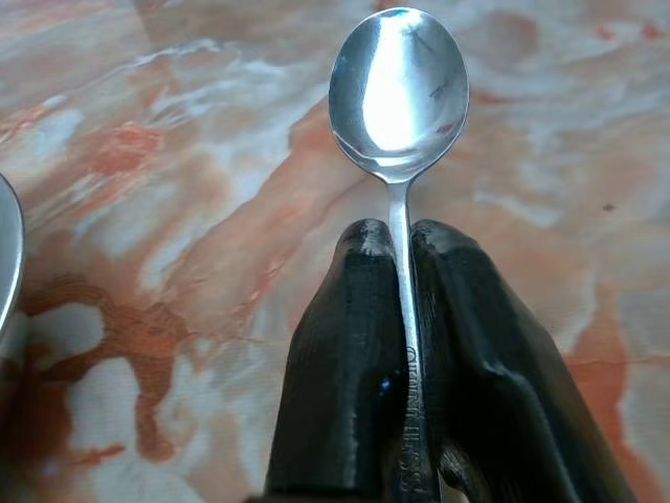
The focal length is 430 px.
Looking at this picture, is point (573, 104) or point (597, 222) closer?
point (597, 222)

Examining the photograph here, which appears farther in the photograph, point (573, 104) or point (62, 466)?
point (573, 104)

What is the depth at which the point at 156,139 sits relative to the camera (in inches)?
7.69

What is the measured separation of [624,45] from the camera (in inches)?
7.94

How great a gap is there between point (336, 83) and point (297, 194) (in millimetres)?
41

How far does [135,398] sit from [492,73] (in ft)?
0.646

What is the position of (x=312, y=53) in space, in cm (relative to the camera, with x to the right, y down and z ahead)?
(-1.2, -10.5, 22.8)

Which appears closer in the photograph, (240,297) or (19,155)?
(240,297)

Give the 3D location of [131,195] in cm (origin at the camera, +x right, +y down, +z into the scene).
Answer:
(-8.5, -2.1, 17.3)

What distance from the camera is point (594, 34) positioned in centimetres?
21.1

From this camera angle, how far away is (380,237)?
9.1 cm

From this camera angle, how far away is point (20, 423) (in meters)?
0.117

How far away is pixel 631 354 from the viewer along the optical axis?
0.349 feet

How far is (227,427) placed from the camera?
0.347 ft

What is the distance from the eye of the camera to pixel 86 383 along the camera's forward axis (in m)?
0.122

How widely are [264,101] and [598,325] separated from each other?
0.548 feet
